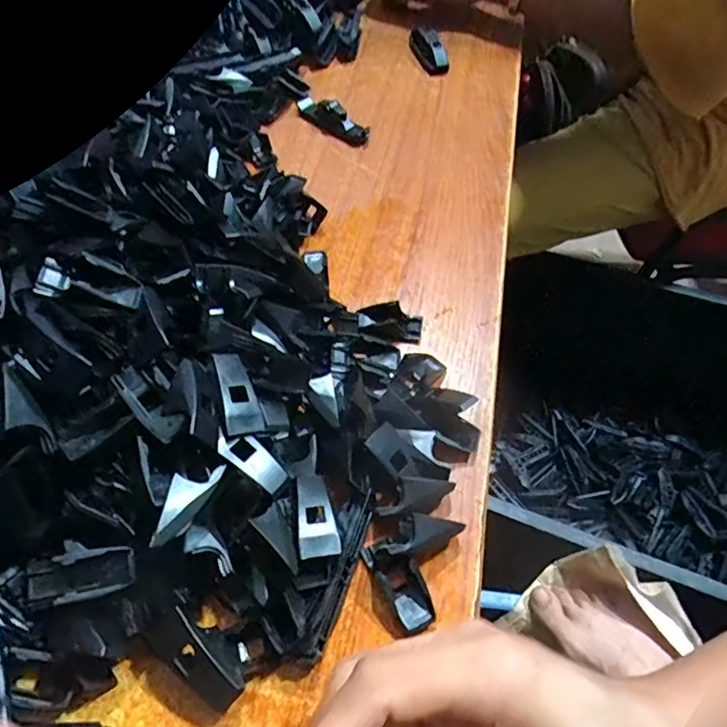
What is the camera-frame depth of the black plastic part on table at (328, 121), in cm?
44.8
